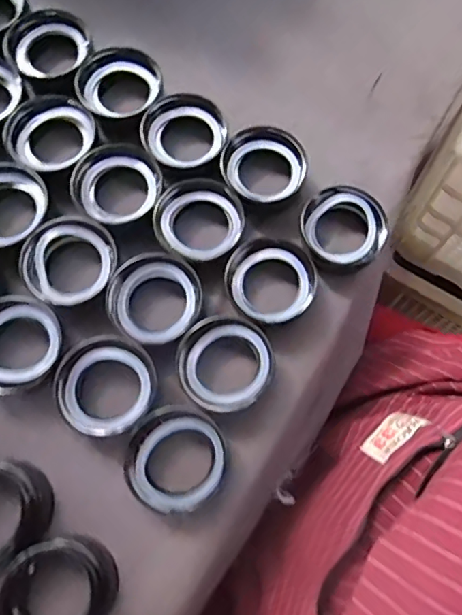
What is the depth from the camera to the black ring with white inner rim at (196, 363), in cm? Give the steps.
Opposite edges: (225, 316), (225, 413)
Real span across the view ≈ 7.1 cm
Span in pixels = 413 - 316 = 97 px
Focal length ≈ 520 px
Distance from the camera = focal length · real span / span in pixels = 520 · 7.1 / 97 = 38.1 cm
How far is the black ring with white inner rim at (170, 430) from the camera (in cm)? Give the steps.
Opposite edges: (175, 406), (175, 513)
Real span across the view ≈ 7.5 cm
Span in pixels = 513 - 406 = 107 px
Distance from the camera = focal length · real span / span in pixels = 520 · 7.5 / 107 = 36.4 cm
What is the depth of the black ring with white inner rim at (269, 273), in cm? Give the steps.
Opposite edges: (224, 281), (316, 281)
Real span across the view ≈ 7.1 cm
Span in pixels = 316 - 224 = 92 px
Distance from the camera = focal length · real span / span in pixels = 520 · 7.1 / 92 = 40.1 cm
